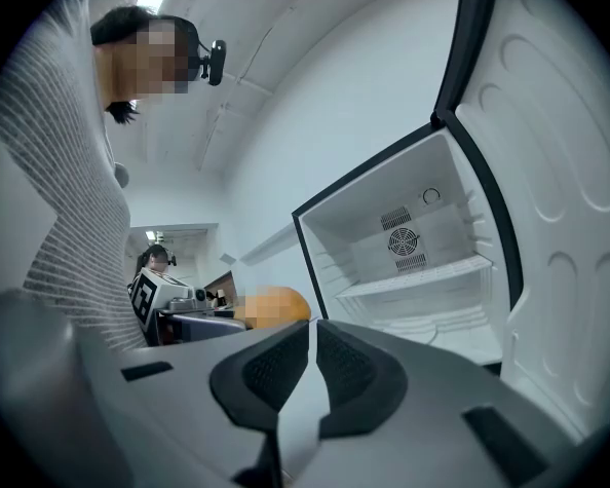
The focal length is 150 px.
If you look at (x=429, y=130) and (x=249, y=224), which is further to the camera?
(x=249, y=224)

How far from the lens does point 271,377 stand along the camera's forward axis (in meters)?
0.063

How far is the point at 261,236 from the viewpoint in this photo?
166.3cm

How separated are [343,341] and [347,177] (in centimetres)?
30.7

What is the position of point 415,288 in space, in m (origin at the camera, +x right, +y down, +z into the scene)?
(0.332, 0.132, 0.399)

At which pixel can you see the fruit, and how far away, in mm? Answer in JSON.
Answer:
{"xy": [275, 305], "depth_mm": 147}

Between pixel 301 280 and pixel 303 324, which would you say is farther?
pixel 301 280

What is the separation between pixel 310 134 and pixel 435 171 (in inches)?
42.63

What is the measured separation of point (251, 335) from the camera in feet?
0.252

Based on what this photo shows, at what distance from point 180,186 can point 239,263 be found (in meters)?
1.472

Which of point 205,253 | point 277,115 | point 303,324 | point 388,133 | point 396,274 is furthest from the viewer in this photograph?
point 205,253

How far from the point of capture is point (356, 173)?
0.289 m

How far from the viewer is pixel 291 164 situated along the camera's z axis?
1247 millimetres

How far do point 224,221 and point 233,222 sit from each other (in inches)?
6.71

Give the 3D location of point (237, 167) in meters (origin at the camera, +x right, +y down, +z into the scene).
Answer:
(-0.957, -1.085, 1.993)

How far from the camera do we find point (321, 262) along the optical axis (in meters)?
0.415

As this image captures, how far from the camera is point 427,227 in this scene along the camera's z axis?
36.5 centimetres

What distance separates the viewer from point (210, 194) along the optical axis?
2.155 metres
